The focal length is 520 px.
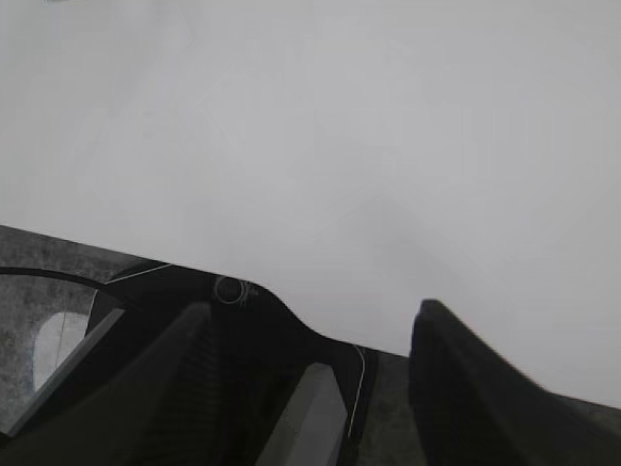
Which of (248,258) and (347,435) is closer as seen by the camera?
(248,258)

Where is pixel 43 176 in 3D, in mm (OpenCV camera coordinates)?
(-191, -41, 377)

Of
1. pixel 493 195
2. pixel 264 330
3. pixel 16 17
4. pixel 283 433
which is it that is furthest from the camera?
pixel 264 330

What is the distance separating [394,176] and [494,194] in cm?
6.4

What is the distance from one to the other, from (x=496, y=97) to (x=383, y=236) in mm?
114

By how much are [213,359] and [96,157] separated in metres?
0.30

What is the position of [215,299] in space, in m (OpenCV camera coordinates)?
(-0.175, 0.121, 0.968)

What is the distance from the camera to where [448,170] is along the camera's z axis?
1.103 ft

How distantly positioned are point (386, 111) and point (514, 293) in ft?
0.47

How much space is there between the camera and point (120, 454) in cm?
6.6

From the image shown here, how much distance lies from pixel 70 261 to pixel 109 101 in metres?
0.95

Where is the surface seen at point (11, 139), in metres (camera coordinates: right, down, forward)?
(-0.215, -0.068, 0.379)

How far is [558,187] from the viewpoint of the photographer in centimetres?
32.7

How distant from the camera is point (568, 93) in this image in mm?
325

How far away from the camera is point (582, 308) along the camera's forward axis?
32.6 cm

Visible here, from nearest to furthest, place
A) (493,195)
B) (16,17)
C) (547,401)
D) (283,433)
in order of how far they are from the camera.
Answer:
(547,401) < (493,195) < (16,17) < (283,433)

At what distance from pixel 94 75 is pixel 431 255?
0.27 metres

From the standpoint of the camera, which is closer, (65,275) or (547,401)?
(547,401)

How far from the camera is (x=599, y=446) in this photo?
0.07m

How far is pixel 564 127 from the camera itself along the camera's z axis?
326mm

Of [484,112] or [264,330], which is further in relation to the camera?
[264,330]

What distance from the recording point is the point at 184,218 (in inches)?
14.22

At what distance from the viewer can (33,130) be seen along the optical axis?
376 mm
